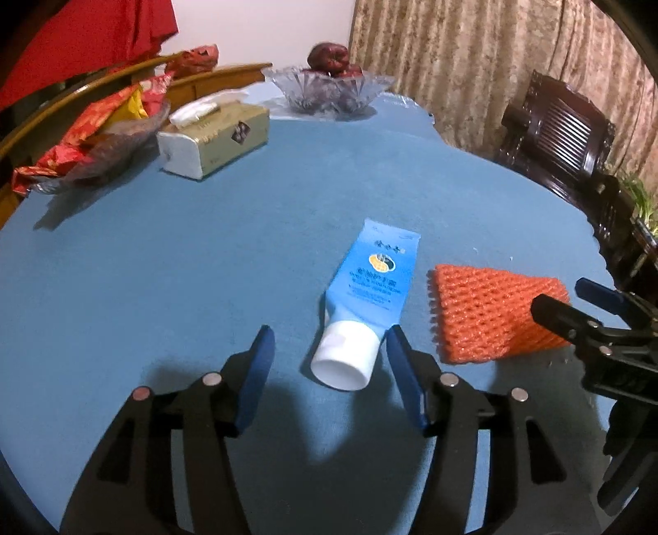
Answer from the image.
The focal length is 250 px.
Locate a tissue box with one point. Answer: (214,136)
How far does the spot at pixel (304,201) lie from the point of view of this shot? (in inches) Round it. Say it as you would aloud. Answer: nine inches
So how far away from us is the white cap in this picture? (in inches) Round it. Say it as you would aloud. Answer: four inches
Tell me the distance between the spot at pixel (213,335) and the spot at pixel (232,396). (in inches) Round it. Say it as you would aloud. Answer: three inches
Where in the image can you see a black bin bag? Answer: not in this picture
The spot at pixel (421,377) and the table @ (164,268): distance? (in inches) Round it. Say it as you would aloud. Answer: seven inches
